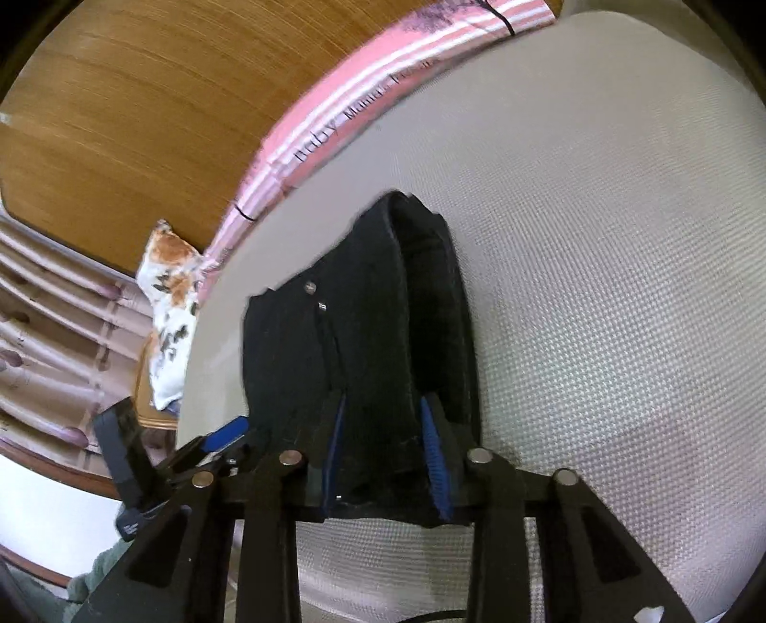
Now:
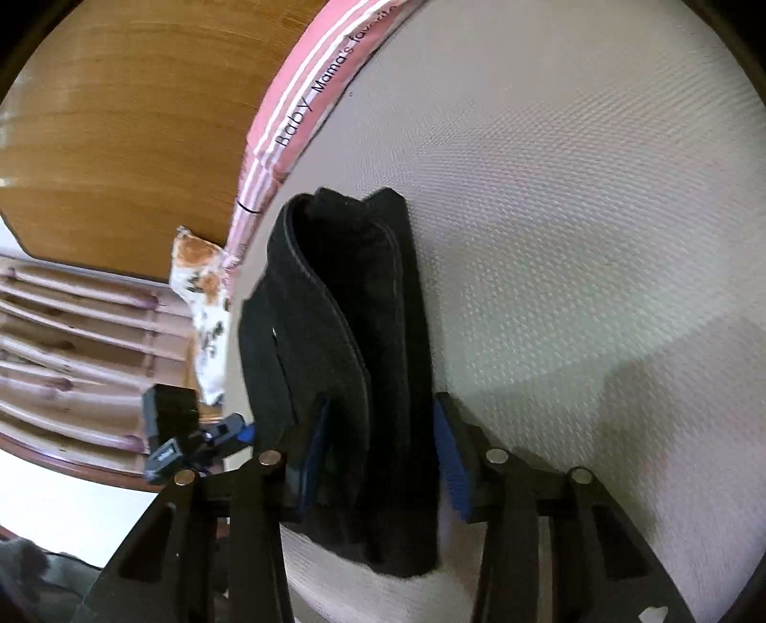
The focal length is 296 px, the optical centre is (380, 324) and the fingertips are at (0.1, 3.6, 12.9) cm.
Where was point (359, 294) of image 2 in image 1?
[416, 295]
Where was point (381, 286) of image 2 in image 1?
[440, 288]
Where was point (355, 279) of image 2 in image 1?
[413, 280]
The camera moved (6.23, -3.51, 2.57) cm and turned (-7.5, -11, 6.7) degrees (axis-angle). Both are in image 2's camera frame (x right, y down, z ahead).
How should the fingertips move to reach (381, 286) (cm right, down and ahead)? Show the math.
Same point in image 1: (440, 288)
Lens distortion: small
With the camera's turn undone = (440, 288) rotated by (7.5, 11, -6.7) degrees = (497, 233)
Shift in x = 497 − 381 = 116 px
Pixels from centre = 497 − 380 = 117 px
Depth = (focal length × move right − pixels from centre × move ahead) ÷ shift = (296 × 6.23 − 117 × 2.57) ÷ 116 = (1844.08 − 300.69) ÷ 116 = 1543.39 ÷ 116 = 13.3 cm
Right of the camera = (x − centre x) × depth ÷ focal length = (381 − 380) × 13.3 ÷ 296 = 0.0 cm
Down from the camera = (y − centre y) × depth ÷ focal length = (286 − 324) × 13.3 ÷ 296 = -1.7 cm
From the fingertips = (right, down, depth) − fingertips = (0.0, -1.7, 13.3) − (0.1, 3.6, 12.9) = (-0.1, -5.3, 0.4) cm
Is that point where the fingertips would close? no
